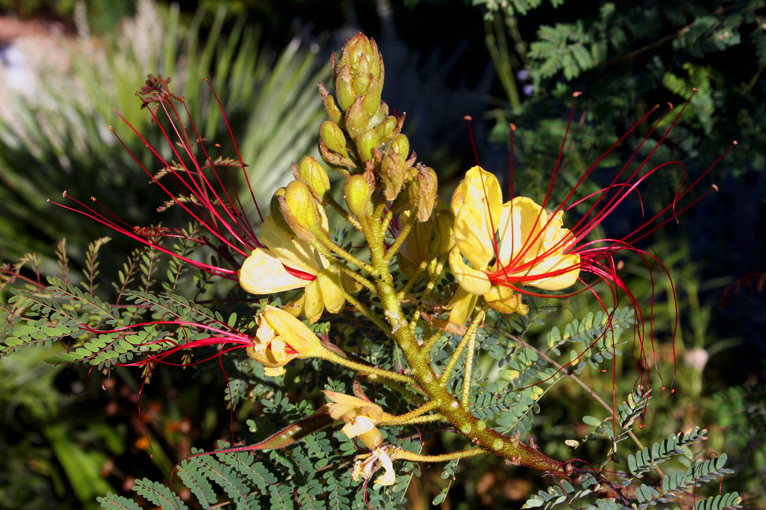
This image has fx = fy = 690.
The span of the pale yellow flower at column 506, row 244 from edge to edge is four centimetres.
The longest measurement of the flower bud at column 299, row 209 is around two centimetres.
Measured across, the flower bud at column 299, row 209 comes to one centimetre.
From the viewpoint of this photo, the yellow petal at column 521, row 230 is twenty-three centimetres away.
